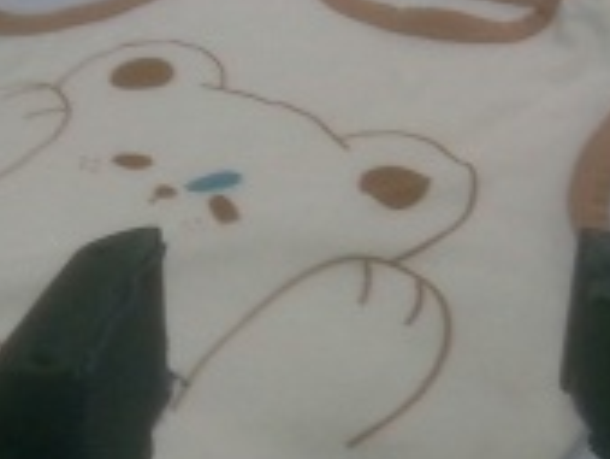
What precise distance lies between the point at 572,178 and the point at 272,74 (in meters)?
0.111

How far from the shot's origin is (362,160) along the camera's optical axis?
0.801ft

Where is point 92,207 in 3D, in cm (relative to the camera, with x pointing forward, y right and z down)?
(23.7, -6.5, -0.7)

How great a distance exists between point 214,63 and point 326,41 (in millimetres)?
43

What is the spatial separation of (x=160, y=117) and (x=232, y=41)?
5.2 cm

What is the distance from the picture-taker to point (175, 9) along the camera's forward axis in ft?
1.059

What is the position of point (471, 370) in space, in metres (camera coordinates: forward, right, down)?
(0.187, 0.039, 0.033)

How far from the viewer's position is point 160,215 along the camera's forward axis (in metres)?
0.233

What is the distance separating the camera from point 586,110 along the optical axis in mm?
255

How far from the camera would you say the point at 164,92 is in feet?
0.915

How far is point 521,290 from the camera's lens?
0.667ft

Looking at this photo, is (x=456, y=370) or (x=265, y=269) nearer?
(x=456, y=370)

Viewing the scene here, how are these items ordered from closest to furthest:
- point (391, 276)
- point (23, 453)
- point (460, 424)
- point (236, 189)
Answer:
1. point (23, 453)
2. point (460, 424)
3. point (391, 276)
4. point (236, 189)

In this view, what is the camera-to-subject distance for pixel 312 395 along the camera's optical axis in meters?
0.185

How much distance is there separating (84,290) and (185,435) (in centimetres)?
10.4

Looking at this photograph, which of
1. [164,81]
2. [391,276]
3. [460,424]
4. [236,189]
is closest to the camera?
[460,424]

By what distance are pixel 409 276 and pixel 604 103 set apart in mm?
100

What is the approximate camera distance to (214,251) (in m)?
0.221

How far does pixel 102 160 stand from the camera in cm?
25.3

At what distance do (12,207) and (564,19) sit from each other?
0.678 feet

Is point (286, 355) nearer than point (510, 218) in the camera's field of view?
Yes

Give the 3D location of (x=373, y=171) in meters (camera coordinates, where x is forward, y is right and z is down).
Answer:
(0.240, 0.021, -0.018)

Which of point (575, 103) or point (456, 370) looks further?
point (575, 103)
